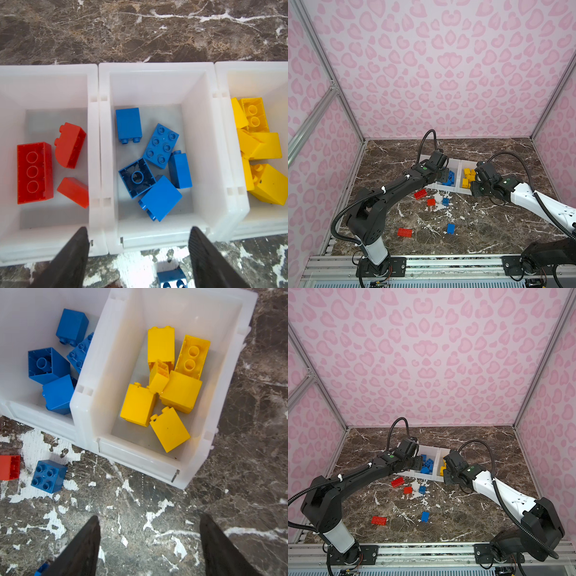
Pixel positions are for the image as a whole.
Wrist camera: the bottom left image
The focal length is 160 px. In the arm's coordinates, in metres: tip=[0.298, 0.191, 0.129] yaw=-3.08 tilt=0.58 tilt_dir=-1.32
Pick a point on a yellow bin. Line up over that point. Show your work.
Yellow bin: at (171, 303)
Spot straight below the gripper: (158, 483)
Gap right in the image ≈ 0.018 m
Gap up in the image ≈ 0.181 m
Image right, in the arm's axes = (cos(yaw), sin(yaw)) = (cos(-3.08), sin(-3.08)) = (-0.998, -0.062)
Image up, in the arm's axes = (-sin(yaw), cos(yaw)) = (0.062, -0.998)
Move = gap right * image right + gap up * image up = 0.018 * (-0.998, -0.062) + 0.181 * (0.062, -0.998) = (-0.007, -0.182) m
Goal = tip + move = (0.298, 0.191) + (-0.007, -0.182) = (0.291, 0.009) m
Distance to move = sqrt((-0.007)^2 + (-0.182)^2) = 0.182 m
Lined up to begin with (within 0.02 m)? 0.182 >= 0.02, so no
